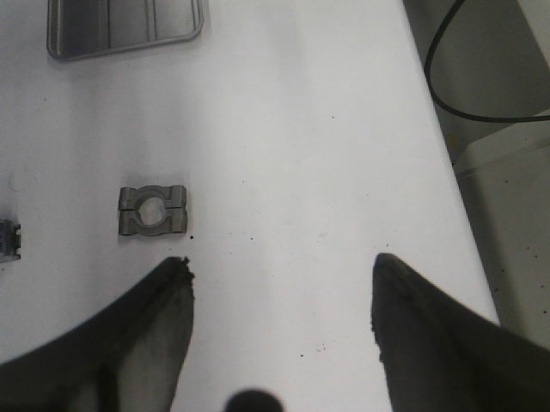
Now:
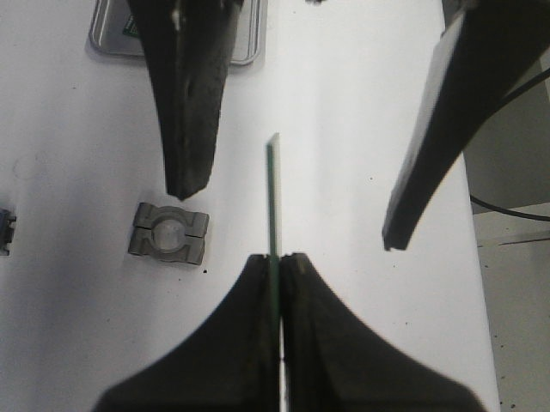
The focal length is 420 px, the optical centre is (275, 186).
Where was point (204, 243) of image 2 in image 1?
[186, 212]
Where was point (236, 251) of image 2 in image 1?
[218, 213]
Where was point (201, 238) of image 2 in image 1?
[181, 207]
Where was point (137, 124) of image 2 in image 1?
[106, 119]
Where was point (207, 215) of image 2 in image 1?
[182, 187]
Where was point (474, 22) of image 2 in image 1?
moved
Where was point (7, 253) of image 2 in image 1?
[18, 257]
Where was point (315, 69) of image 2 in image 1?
[262, 24]
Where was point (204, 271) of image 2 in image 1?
[191, 237]
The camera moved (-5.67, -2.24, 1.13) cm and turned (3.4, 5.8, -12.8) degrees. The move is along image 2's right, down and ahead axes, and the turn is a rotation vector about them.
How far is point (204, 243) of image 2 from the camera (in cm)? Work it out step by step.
Same point in image 1: (186, 212)
Lens distortion: small
Without the rotation = (186, 212) rotated by (-3.4, -5.8, 12.8) degrees = (134, 212)
Parallax in x = 134 - 204 = -70 px
Pixels from centre = 134 - 275 = -141 px
Depth = (focal length × move right - pixels from centre × move ahead) / parallax = (420 × (-5.67) - (-141) × 1.13) / (-70) = (-2381.4 - (-159.33)) / (-70) = -2222.07 / (-70) = 31.7 cm
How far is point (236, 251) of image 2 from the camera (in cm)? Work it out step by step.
Same point in image 1: (218, 213)
Lens distortion: small
Without the rotation = (218, 213) rotated by (-3.4, -5.8, 12.8) degrees = (166, 220)
Parallax in x = 166 - 236 = -70 px
Pixels from centre = 166 - 275 = -109 px
Depth = (focal length × move right - pixels from centre × move ahead) / parallax = (420 × (-5.67) - (-109) × 1.13) / (-70) = (-2381.4 - (-123.17)) / (-70) = -2258.23 / (-70) = 32.3 cm
